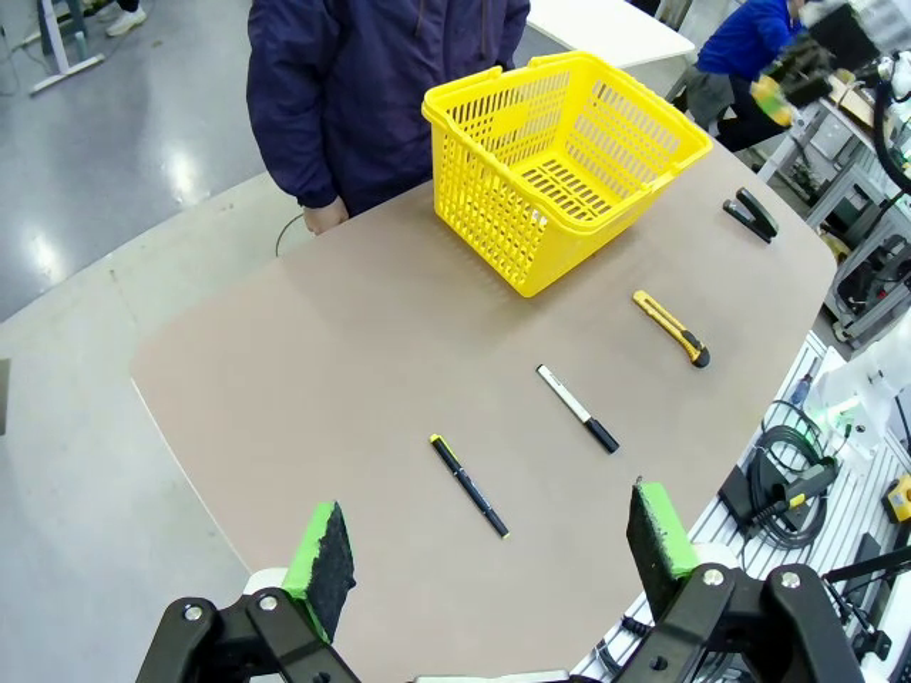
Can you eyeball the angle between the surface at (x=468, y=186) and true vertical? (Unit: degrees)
7
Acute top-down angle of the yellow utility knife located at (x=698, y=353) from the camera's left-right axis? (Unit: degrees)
50
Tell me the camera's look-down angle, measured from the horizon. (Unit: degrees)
58
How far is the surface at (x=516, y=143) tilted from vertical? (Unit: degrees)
6
